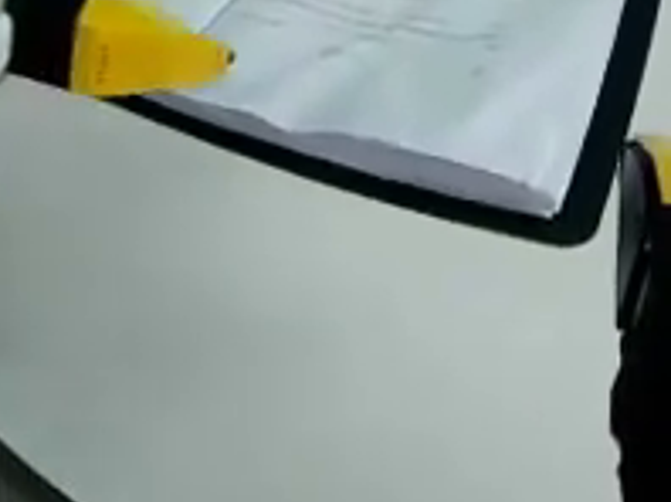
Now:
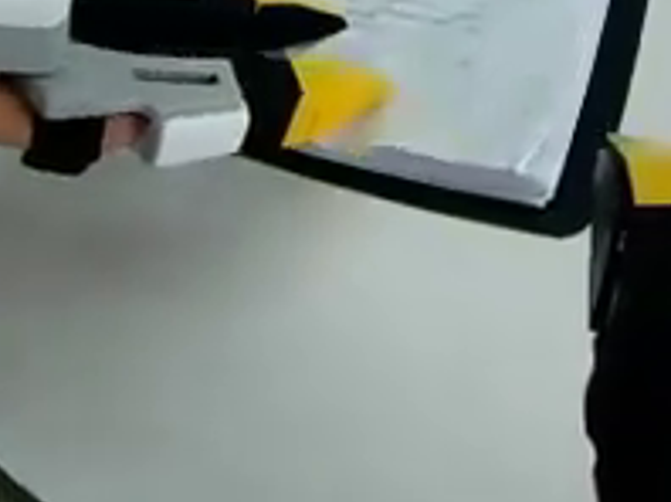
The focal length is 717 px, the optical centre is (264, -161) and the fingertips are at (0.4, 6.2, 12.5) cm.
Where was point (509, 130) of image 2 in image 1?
[521, 145]
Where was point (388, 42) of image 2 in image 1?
[404, 55]
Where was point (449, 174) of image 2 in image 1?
[463, 184]
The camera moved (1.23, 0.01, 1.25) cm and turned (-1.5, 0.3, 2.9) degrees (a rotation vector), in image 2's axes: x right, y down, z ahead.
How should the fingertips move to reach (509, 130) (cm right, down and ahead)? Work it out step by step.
Match in image 1: (521, 145)
Lens distortion: too large to triangulate
Estimated depth: about 21.5 cm
Right of the camera: about 8.2 cm
Down from the camera: about 9.7 cm
Offset = (right, down, depth) - fingertips = (8.2, 9.7, 21.5) - (0.4, 6.2, 12.5) = (7.8, 3.5, 9.0) cm
If I closed now, would that point be between the fingertips? no
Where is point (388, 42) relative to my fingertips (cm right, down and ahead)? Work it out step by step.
Match in image 1: (404, 55)
Lens distortion: too large to triangulate
Estimated depth: about 27.2 cm
Right of the camera: about 4.9 cm
Down from the camera: about 8.0 cm
Offset = (right, down, depth) - fingertips = (4.9, 8.0, 27.2) - (0.4, 6.2, 12.5) = (4.5, 1.8, 14.7) cm
If I closed now, would that point be between the fingertips? no
